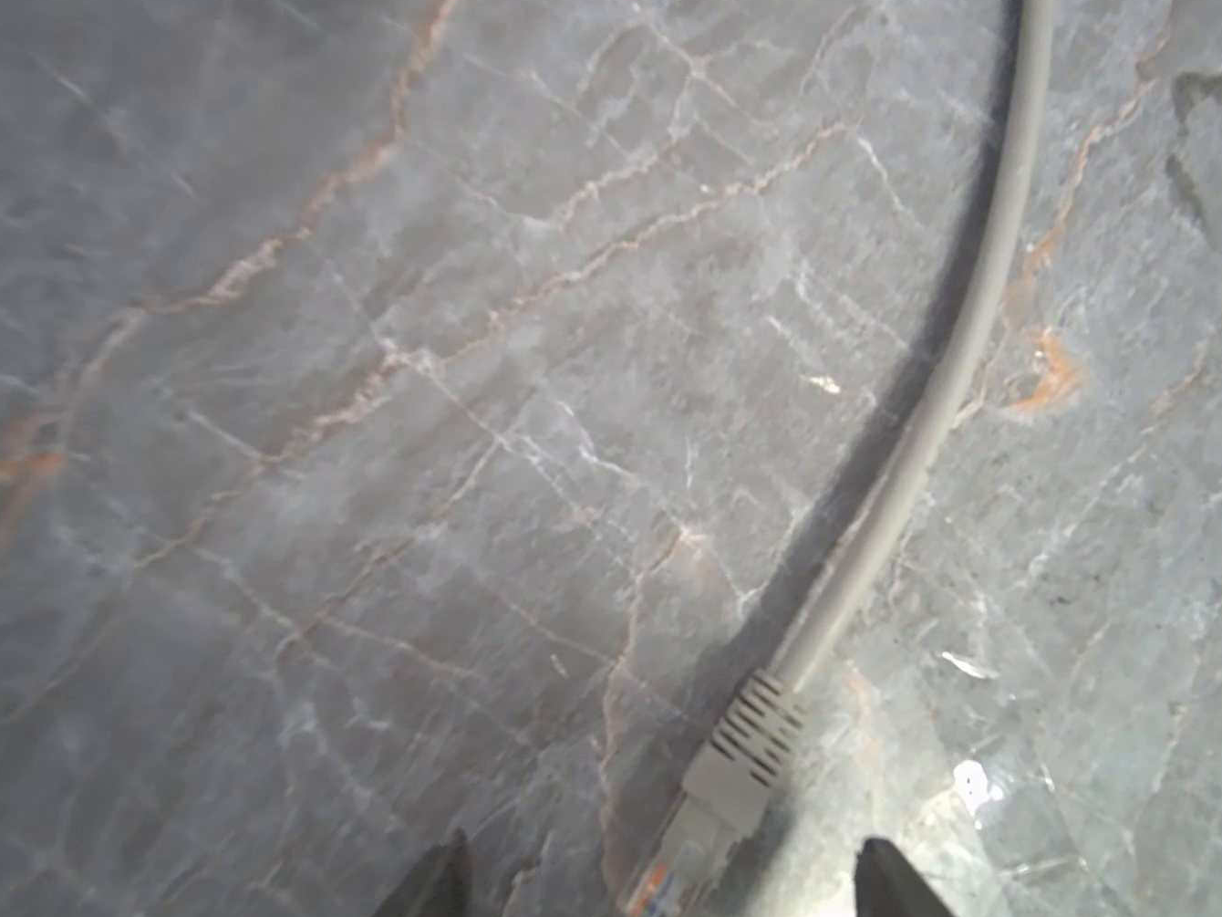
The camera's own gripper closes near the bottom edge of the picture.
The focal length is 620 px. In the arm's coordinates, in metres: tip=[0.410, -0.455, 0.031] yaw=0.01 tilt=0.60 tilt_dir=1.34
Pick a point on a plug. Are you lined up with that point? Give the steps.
Plug: at (708, 798)
Going straight down, the gripper lands at: (633, 860)
Gap right in the picture ~ 0.011 m
Gap up in the picture ~ 0.011 m
Picture right, in the arm's axes = (cos(yaw), sin(yaw)) = (cos(0.01), sin(0.01)) = (1.000, 0.010)
Picture up, in the arm's axes = (-sin(yaw), cos(yaw)) = (-0.010, 1.000)
Move = gap right * picture right + gap up * picture up = 0.011 * (1.000, 0.010) + 0.011 * (-0.010, 1.000) = (0.011, 0.011) m
Target = tip + move = (0.410, -0.455) + (0.011, 0.011) = (0.421, -0.444) m
Distance to move = sqrt(0.011**2 + 0.011**2) = 0.016 m
Lined up (within 0.02 m)? 0.016 < 0.02, so yes
